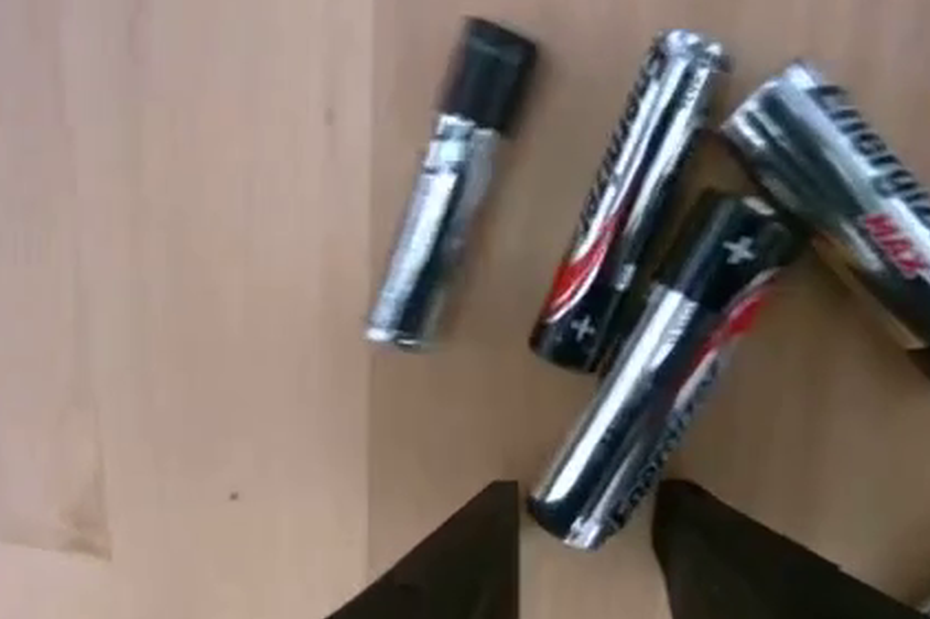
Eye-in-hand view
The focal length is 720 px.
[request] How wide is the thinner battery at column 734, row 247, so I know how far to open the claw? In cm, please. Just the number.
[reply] 1.1
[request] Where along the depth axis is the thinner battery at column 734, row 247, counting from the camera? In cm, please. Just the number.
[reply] 8.0
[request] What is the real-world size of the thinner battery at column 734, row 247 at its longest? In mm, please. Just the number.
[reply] 47
